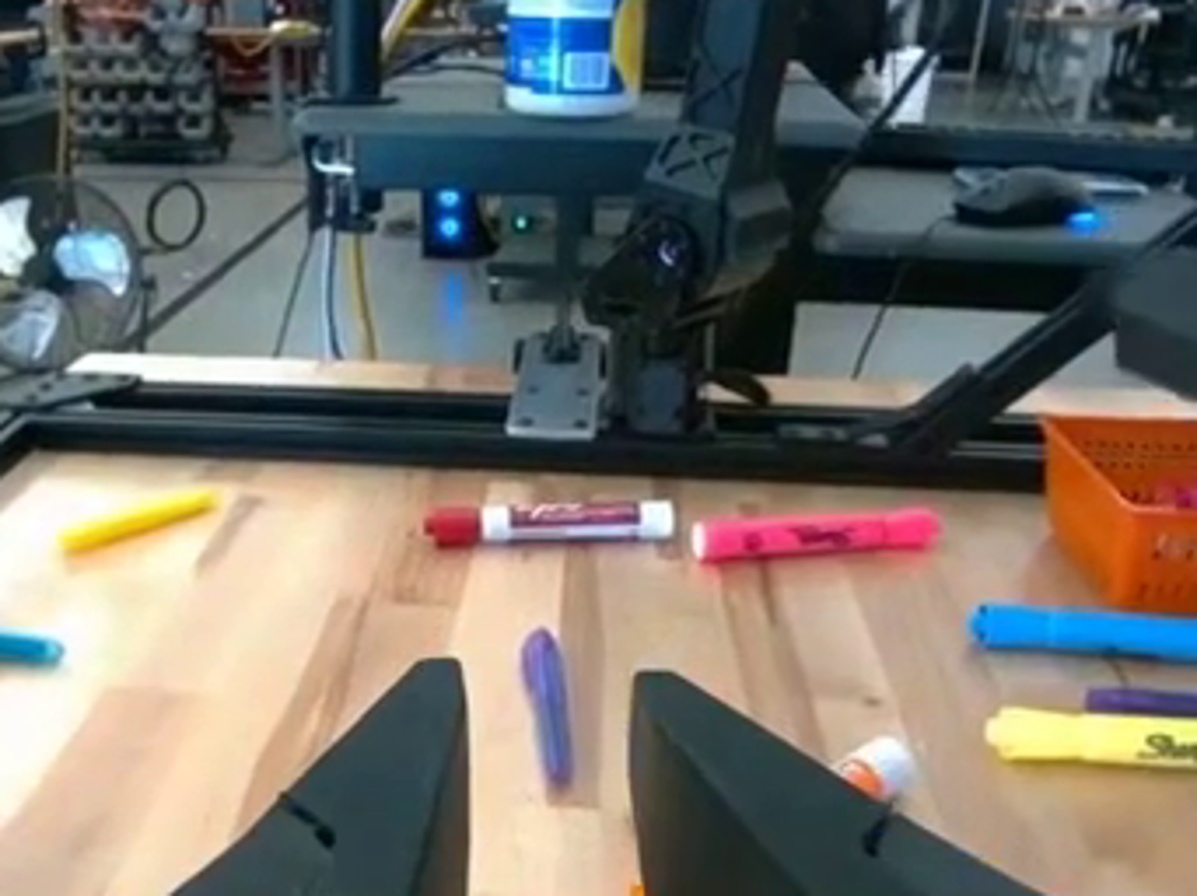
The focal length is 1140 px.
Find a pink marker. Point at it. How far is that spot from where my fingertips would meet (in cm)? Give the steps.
Where the fingertips would meet: at (563, 716), depth ≈ 11.0 cm
Pink marker: at (887, 530), depth ≈ 52.3 cm
Forward = object depth − fingertip depth = 52.3 − 11.0 = 41.3 cm
Right of the fingertips ≈ 18.8 cm
Down from the fingertips ≈ -1.3 cm
Straight-line distance = √(forward² + right² + down²) = √(41.3² + 18.8² + (-1.3)²) = 45.4 cm
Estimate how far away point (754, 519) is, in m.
0.526
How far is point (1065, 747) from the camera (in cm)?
38.5
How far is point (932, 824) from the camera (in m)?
0.364
